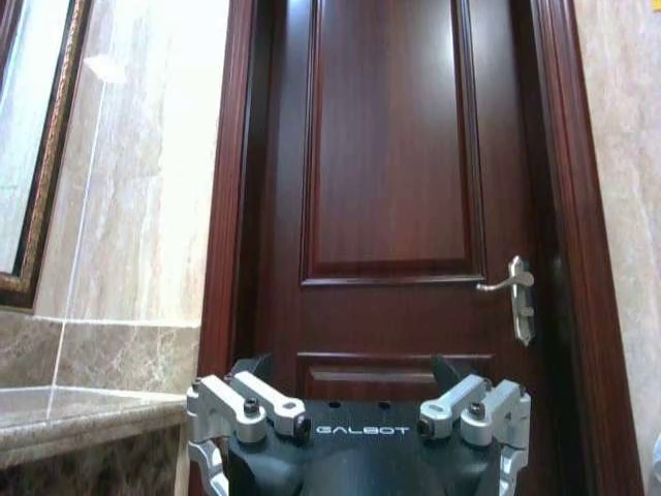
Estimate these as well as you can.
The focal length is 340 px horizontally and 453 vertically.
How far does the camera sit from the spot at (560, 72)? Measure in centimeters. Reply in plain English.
The depth of the spot at (560, 72) is 70.7 centimeters.
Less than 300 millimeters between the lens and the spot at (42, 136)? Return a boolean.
false
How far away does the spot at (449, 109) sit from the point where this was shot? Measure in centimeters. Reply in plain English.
From the viewpoint of this photo, the spot at (449, 109) is 85.2 centimeters away.
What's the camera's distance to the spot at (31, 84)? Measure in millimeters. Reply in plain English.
The spot at (31, 84) is at a depth of 839 millimeters.
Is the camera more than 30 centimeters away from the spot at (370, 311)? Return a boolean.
true
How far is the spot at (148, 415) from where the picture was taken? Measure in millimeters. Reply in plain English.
The spot at (148, 415) has a depth from the camera of 585 millimeters.
